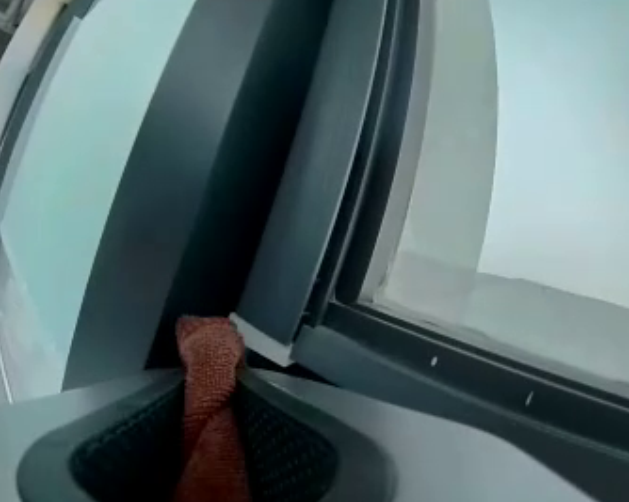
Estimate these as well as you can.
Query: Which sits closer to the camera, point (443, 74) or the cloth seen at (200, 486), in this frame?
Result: The cloth seen at (200, 486).
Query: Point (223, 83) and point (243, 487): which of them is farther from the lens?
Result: Point (223, 83).
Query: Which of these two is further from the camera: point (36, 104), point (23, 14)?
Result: Point (23, 14).
